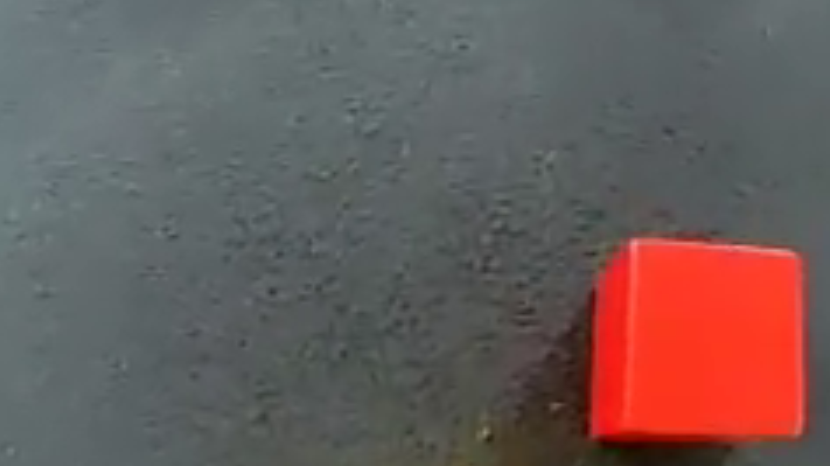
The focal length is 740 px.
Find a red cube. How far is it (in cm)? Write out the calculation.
Position in the image: (702, 324)
Endpoints: (698, 243), (698, 439)
Size in pixels = 439 − 243 = 196 px
Actual size ≈ 3.1 cm
Depth = focal length × actual size ÷ size in pixels = 740 × 3.1 ÷ 196 = 11.7 cm
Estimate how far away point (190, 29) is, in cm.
15.8
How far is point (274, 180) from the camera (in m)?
0.147
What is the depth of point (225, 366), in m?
0.134
